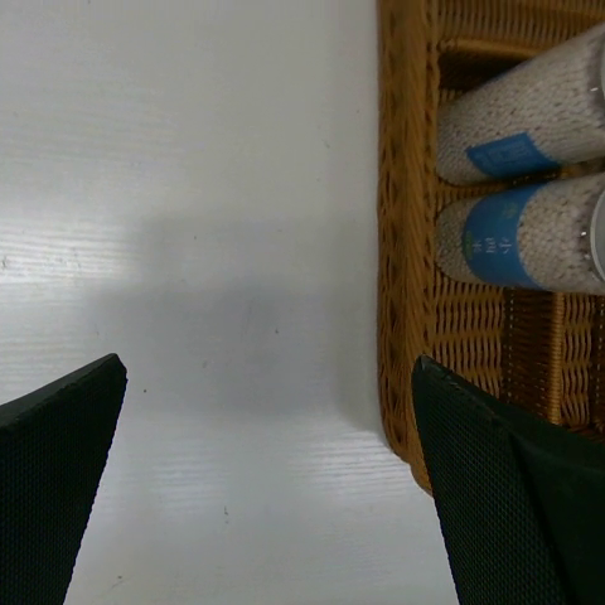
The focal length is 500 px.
Prompt: how far ahead along the gripper direction is the basket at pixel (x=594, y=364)
1: 3.1 centimeters 2: 6.3 centimeters 3: 13.0 centimeters
Response: 3

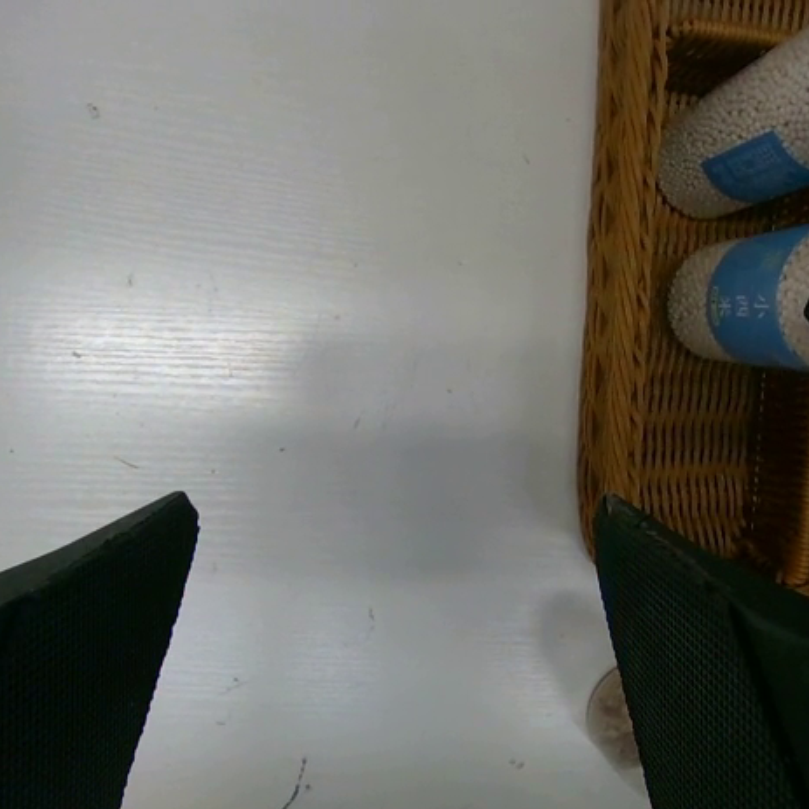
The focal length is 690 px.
Prompt: how far ahead along the gripper direction is the basket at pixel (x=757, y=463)
1: 14.2 centimeters 2: 20.3 centimeters 3: 41.4 centimeters 4: 29.0 centimeters
Response: 1

